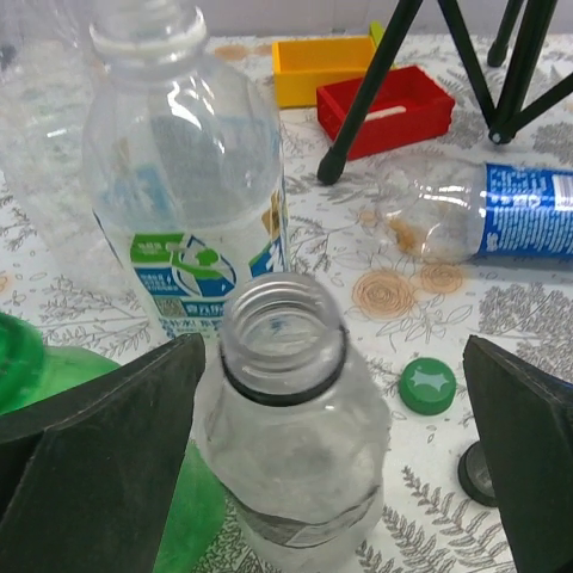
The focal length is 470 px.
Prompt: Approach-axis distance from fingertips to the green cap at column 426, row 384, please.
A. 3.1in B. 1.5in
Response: B.

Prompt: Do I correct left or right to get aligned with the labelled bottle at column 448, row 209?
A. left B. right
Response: B.

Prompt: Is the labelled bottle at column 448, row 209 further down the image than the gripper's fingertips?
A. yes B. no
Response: B.

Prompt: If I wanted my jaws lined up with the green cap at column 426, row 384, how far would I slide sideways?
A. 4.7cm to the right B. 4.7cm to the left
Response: A.

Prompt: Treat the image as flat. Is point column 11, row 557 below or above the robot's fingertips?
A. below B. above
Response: A.

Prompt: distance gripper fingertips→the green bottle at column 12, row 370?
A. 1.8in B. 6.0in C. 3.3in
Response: C.

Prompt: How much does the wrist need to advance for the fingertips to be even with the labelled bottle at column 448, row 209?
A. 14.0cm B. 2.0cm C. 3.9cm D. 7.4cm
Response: A.

